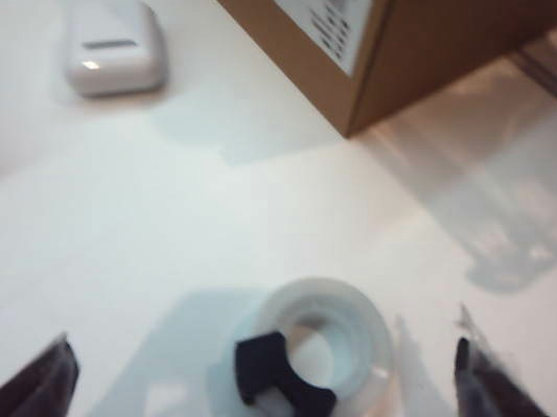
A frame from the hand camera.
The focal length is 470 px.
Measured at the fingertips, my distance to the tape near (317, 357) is 8 cm.
